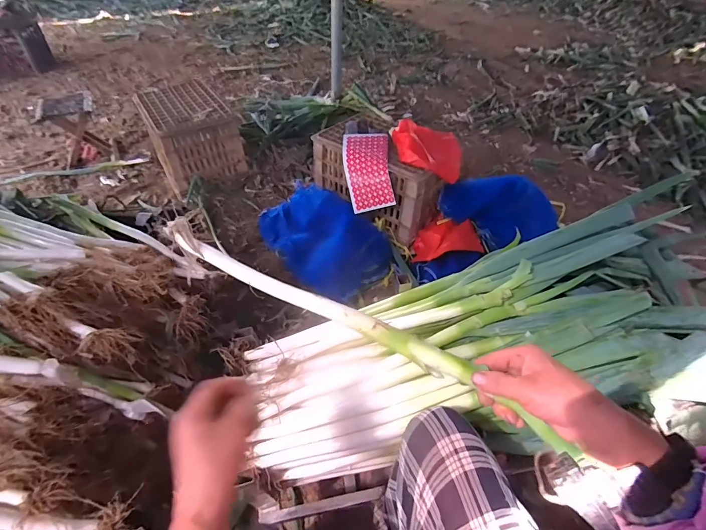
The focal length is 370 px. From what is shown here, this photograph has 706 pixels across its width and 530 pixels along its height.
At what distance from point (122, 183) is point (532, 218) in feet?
5.590

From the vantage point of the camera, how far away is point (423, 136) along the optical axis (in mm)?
1308

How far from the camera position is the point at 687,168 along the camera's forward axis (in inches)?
67.50

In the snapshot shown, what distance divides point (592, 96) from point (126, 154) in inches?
100.37

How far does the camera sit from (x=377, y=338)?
403 mm

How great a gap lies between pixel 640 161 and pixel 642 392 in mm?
1798

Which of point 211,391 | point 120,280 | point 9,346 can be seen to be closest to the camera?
point 211,391

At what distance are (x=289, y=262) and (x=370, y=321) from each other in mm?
920

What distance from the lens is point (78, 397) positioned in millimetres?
701

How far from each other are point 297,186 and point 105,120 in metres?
1.404

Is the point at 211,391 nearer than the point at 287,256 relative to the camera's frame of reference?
Yes

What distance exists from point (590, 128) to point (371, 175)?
4.970ft

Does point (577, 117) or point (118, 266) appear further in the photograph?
point (577, 117)

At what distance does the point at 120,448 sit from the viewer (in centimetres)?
69.3

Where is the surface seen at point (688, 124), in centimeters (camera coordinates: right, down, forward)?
(172.3, -72.0, 189.1)

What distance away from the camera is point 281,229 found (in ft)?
4.521

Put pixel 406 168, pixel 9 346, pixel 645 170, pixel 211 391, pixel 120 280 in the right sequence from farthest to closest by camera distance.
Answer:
pixel 645 170 > pixel 406 168 > pixel 120 280 > pixel 9 346 > pixel 211 391

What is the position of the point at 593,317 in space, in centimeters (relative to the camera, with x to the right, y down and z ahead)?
(35.3, 7.8, 54.0)

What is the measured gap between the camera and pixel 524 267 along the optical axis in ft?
1.980

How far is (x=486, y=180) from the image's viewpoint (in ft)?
4.187

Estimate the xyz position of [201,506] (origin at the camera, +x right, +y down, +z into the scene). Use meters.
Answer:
(-0.123, 0.195, 0.297)

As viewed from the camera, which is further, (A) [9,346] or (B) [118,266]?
(B) [118,266]

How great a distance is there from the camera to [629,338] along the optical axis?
0.530m
